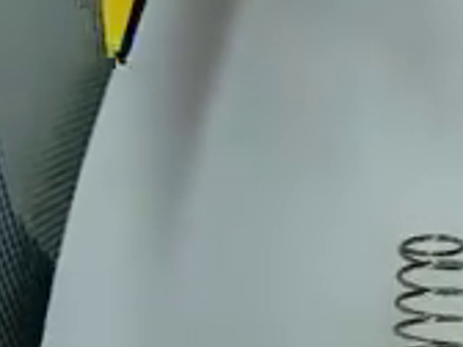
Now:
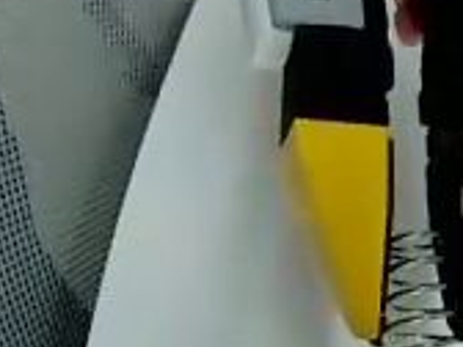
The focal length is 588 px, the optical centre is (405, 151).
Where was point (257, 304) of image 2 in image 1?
[229, 253]
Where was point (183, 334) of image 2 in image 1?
[154, 288]
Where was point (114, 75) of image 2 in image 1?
[82, 32]
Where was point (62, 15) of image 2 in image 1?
out of view
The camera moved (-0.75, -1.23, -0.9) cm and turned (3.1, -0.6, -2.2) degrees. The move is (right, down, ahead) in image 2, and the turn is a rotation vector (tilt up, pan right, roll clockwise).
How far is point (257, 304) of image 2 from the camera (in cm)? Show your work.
Match in image 1: (229, 253)
Lens distortion: too large to triangulate
Depth ≈ 21.3 cm
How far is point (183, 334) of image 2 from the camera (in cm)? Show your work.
Match in image 1: (154, 288)
Lens distortion: too large to triangulate
Depth ≈ 20.1 cm
